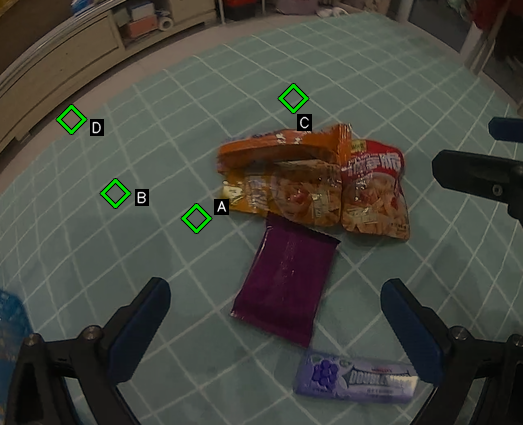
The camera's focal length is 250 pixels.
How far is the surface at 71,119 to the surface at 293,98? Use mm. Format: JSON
{"result_mm": 1187}
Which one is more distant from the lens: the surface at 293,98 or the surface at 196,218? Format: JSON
{"result": "surface at 293,98"}
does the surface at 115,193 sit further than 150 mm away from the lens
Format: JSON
{"result": true}
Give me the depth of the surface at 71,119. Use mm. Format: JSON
{"result_mm": 889}
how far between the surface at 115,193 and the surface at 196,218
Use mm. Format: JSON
{"result_mm": 92}
